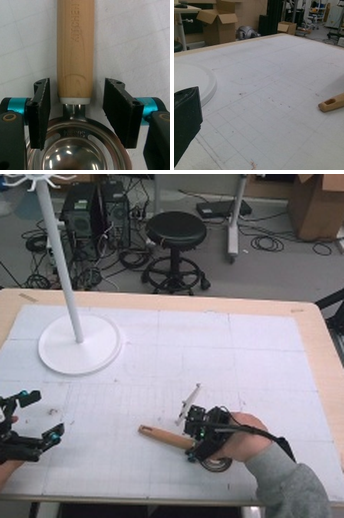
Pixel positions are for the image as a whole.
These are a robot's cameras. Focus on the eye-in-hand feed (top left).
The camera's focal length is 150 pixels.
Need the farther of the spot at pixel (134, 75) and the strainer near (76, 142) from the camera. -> It would be the spot at pixel (134, 75).
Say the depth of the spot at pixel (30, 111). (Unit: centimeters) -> It's about 6.2 centimeters away.
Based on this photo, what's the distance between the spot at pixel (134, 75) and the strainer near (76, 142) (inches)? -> About 2.4 inches apart.
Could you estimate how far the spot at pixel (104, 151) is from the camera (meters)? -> It's 0.097 meters away.
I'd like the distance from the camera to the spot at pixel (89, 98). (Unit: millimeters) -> That's 89 millimeters.
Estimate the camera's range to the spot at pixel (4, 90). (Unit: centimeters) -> Somewhere near 10.6 centimeters.
